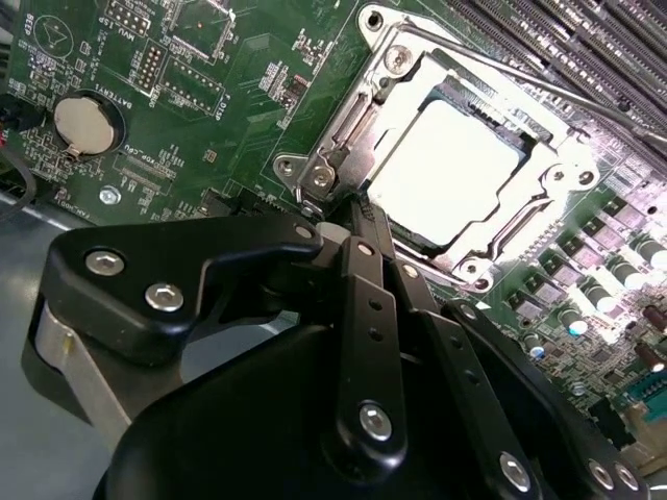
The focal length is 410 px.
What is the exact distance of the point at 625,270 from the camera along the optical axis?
16.4 cm

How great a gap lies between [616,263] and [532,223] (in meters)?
0.045

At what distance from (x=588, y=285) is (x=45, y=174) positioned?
8.81 inches

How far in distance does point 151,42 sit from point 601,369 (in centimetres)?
23.7

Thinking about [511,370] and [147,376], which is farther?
[511,370]

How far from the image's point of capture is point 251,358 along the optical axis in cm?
7.5

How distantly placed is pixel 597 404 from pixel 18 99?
28.6 cm

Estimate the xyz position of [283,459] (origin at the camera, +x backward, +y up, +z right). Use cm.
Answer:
(-6.0, -3.1, -0.7)

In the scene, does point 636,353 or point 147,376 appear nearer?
point 147,376

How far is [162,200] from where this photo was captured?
0.161 metres

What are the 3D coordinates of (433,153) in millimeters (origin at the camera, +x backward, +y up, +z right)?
(-140, 32, 34)

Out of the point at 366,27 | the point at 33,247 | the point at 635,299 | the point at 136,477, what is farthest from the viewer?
the point at 635,299

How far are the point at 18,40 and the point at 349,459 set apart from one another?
0.163 meters

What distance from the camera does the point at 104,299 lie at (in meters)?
0.067

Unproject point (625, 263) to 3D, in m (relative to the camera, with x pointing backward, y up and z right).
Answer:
(-0.167, -0.007, 0.120)

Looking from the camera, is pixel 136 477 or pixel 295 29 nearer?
pixel 136 477

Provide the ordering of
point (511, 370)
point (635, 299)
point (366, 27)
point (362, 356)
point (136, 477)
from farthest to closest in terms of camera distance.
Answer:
1. point (635, 299)
2. point (366, 27)
3. point (511, 370)
4. point (362, 356)
5. point (136, 477)

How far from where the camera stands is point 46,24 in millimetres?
131

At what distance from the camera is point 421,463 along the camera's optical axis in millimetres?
69

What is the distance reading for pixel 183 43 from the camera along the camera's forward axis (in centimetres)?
13.3

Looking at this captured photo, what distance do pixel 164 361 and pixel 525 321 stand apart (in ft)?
0.534

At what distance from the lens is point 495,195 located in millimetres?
149

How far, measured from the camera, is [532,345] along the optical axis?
183 mm
